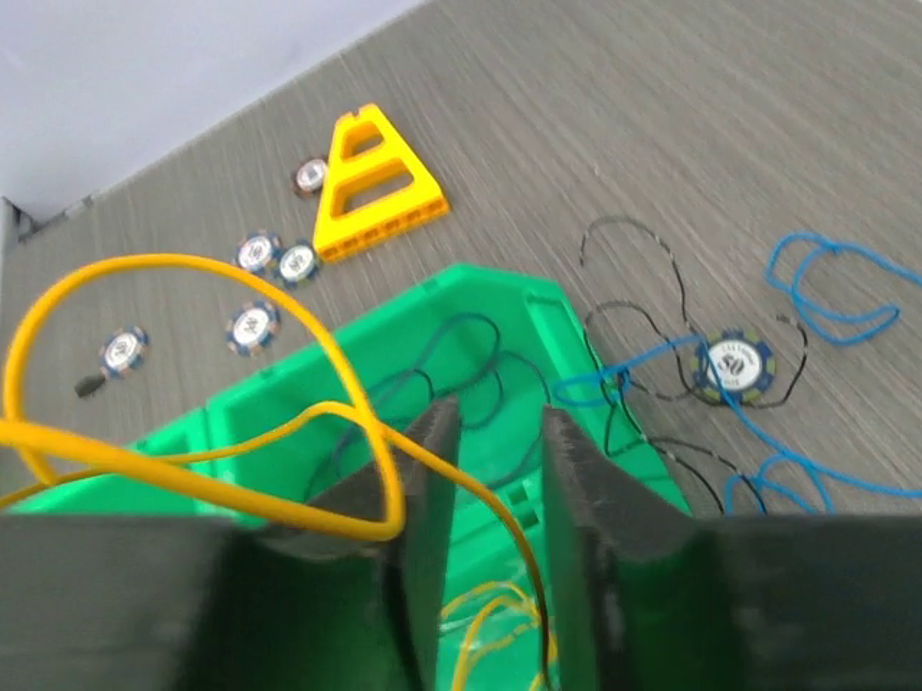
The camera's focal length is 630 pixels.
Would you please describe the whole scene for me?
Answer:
A dark two-fingered gripper is over a green, divided bin on a grey, wood-grained surface, with a yellow cord looping across the view in front. Some cords are already inside the bin, while blue and black ones lie loose to its right. Several poker-chip discs and a yellow triangular frame are also on the surface, with a pale area at the upper left.
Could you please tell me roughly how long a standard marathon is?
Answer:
A standard marathon is about 42.2 kilometres, or roughly 26.2 miles, long.
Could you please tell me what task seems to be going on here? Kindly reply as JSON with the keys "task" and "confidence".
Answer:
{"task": "sorting cords by colour into a divided bin", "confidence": "medium"}
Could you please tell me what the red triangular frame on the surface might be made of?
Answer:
The triangular frame is actually yellow rather than red, and it looks like plastic.
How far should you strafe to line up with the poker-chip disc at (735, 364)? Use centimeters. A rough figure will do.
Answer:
To line the gripper up with the poker-chip disc at (735, 364), it needs to move 12 centimeters right.
